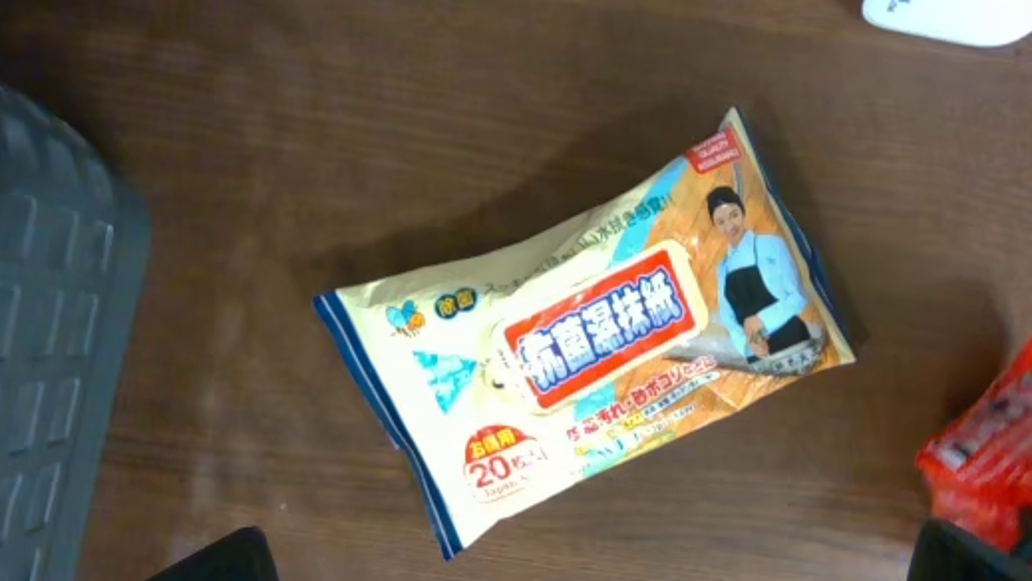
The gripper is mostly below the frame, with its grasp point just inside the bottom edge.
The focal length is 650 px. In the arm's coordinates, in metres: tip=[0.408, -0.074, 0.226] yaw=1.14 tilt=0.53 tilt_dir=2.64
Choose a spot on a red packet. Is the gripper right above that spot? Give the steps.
Red packet: pixel (1001, 468)
Going straight down, the gripper lands at: (576, 436)
Offset right in the picture: about 0.197 m
Offset up in the picture: about -0.012 m
Picture right, in the arm's axes = (cos(yaw), sin(yaw)) = (cos(1.14), sin(1.14)) = (0.418, 0.909)
Picture up, in the arm's axes = (-sin(yaw), cos(yaw)) = (-0.909, 0.418)
Move = offset right * picture right + offset up * picture up = 0.197 * (0.418, 0.909) + (-0.012) * (-0.909, 0.418) = (0.093, 0.174) m
Target = tip + move = (0.408, -0.074) + (0.093, 0.174) = (0.501, 0.100) m
Length of the move = sqrt(0.093^2 + 0.174^2) = 0.197 m
Lined up (within 0.02 m)? 0.197 >= 0.02, so no
